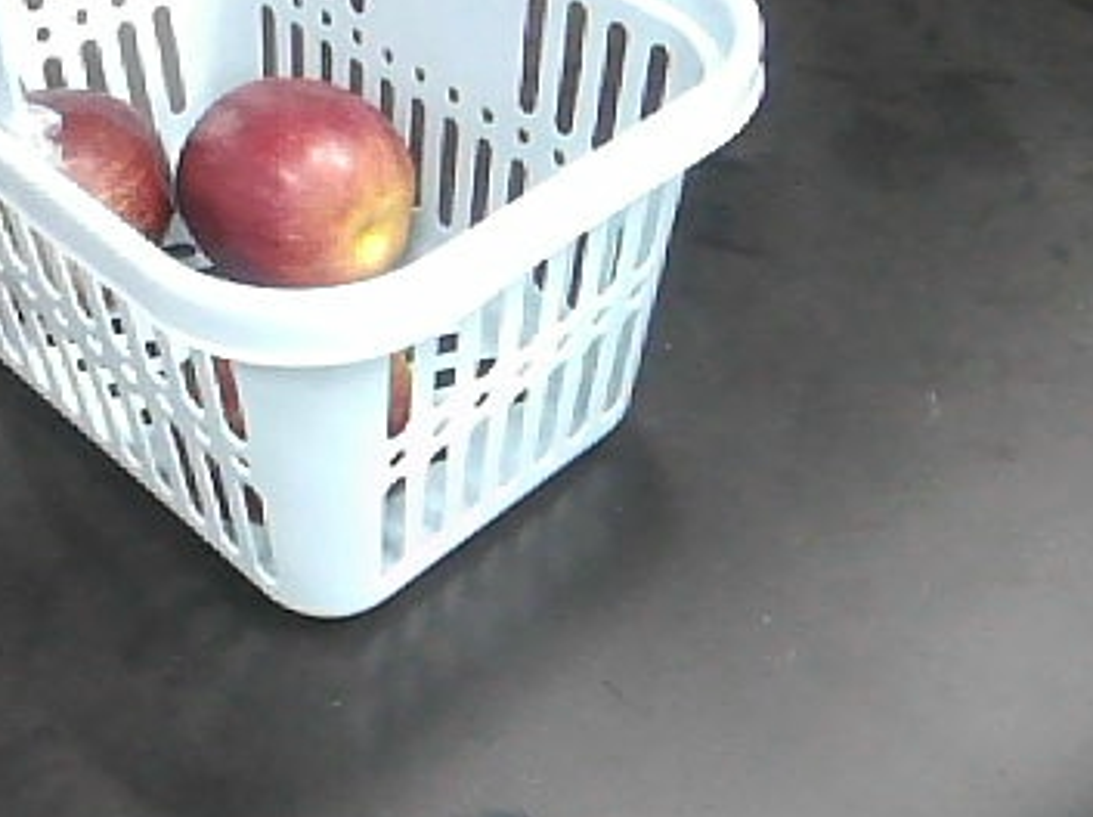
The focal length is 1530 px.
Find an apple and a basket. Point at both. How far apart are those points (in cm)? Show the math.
Apple: at (298, 181), depth ≈ 50.5 cm
Basket: at (558, 57), depth ≈ 47.1 cm
Gap across the image ≈ 8.8 cm
Depth gap = 50.5 − 47.1 = 3.4 cm
Straight-line distance = √(gap across the image² + depth gap²) = √(8.8² + 3.4²) = 9.4 cm
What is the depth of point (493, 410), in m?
0.435
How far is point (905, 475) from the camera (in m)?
0.508
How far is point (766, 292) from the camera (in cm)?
56.3
